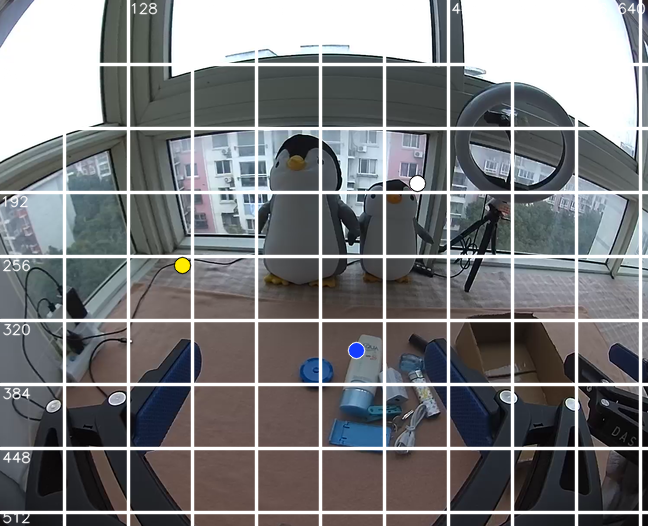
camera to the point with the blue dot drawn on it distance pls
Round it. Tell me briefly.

Depth: 39 centimetres.

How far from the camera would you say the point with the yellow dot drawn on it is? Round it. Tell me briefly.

Depth: 62 centimetres.

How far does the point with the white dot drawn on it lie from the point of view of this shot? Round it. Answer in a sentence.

I'd estimate 57 centimetres.

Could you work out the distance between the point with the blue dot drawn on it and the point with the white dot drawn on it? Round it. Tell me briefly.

Just about 40 centimetres.

